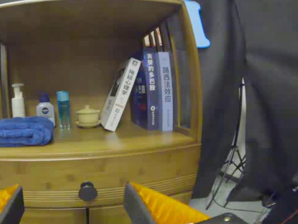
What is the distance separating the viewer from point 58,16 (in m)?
0.430

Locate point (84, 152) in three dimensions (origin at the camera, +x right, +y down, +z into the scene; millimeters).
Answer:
(-131, 98, 391)

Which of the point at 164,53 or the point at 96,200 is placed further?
the point at 164,53

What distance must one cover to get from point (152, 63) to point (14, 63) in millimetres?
518

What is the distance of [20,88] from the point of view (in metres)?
0.565

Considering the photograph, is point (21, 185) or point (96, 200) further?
point (96, 200)

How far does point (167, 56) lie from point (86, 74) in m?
0.329

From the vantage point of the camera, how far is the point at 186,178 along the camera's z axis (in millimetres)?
469

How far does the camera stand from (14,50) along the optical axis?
600 millimetres

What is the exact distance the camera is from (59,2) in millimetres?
351

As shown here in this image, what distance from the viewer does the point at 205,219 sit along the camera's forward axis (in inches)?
3.71

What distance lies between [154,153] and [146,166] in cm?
3.6

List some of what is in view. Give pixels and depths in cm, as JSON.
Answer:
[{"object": "round dark knob", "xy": [88, 190], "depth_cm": 35.1}, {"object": "lidded cup", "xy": [88, 116], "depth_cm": 61.4}, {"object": "folded blue towel", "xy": [16, 130], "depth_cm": 37.5}, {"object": "white pump bottle", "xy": [17, 102], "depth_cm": 55.5}, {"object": "countertop", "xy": [99, 140], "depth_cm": 48.6}]

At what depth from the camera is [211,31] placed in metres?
0.972

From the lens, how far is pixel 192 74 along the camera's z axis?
1.528 feet

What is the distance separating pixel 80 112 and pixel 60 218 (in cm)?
38.0

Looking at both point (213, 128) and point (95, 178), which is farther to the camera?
point (213, 128)

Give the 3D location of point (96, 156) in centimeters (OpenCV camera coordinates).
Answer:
(-10.4, 10.6, 38.9)
